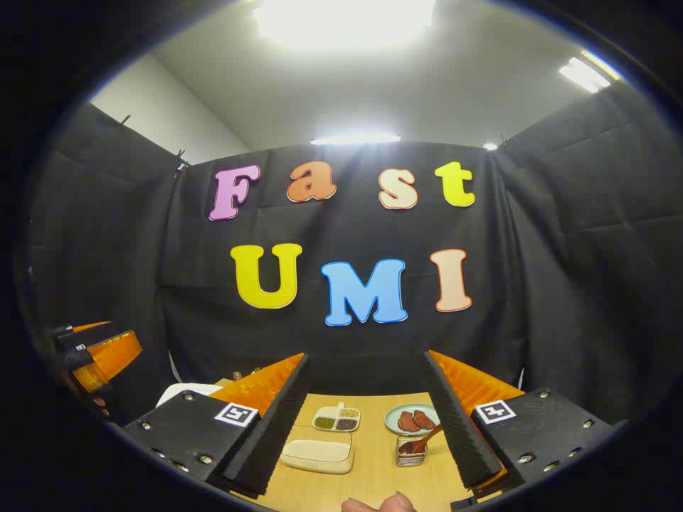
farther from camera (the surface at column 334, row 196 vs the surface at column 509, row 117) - The surface at column 509, row 117
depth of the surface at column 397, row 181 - 104.3cm
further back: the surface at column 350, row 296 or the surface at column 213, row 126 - The surface at column 213, row 126
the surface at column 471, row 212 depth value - 96.9cm
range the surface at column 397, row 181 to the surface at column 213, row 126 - 244.5cm
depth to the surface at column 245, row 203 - 102.3cm
